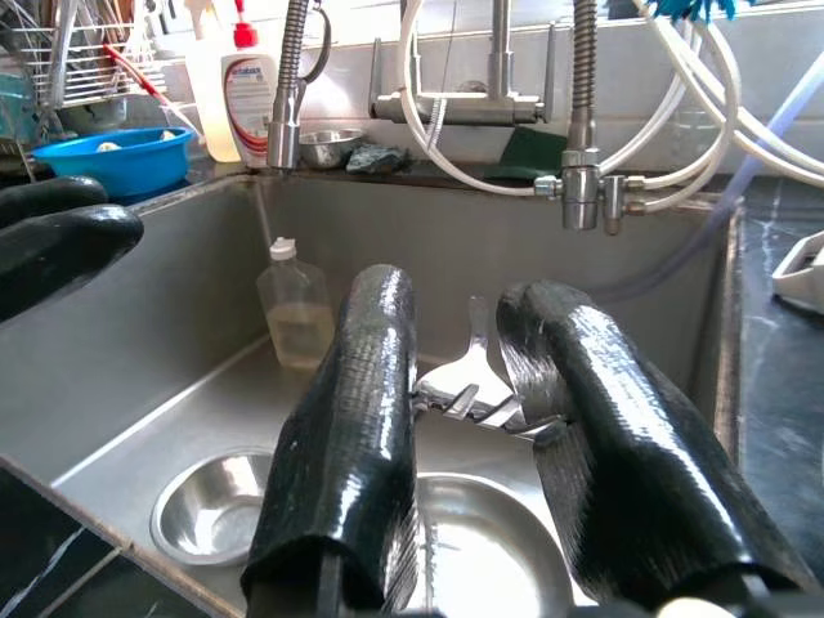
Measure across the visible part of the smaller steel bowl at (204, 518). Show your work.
True span ~ 9.7 cm
Endpoints: (194, 564), (218, 458)
Span in the image = sqrt((218 - 194)**2 + (564 - 458)**2) = 109 px
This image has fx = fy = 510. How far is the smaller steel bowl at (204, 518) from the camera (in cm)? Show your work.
Distance = focal length * true span / span in the image = 510 * 9.7 / 109 = 45.4 cm
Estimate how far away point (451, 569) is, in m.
0.388
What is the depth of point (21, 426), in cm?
47.7
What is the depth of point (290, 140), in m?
0.393
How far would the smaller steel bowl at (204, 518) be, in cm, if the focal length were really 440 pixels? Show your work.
Distance = focal length * true span / span in the image = 440 * 9.7 / 109 = 39.2 cm
